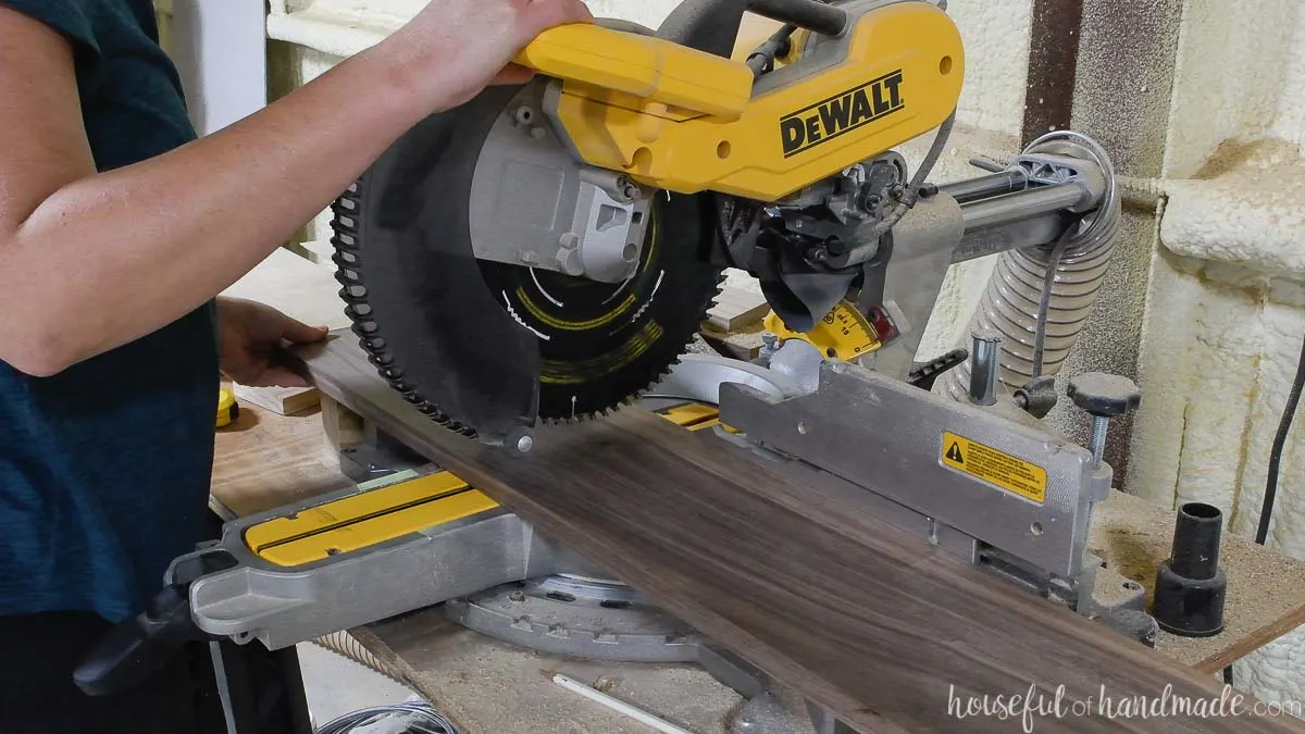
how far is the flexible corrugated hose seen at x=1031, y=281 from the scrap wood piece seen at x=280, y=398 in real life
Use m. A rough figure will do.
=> 0.8
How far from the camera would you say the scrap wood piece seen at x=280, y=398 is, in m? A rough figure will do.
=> 1.8
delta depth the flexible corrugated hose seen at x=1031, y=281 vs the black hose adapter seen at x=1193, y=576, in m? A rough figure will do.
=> 0.3
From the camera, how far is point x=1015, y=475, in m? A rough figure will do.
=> 1.3
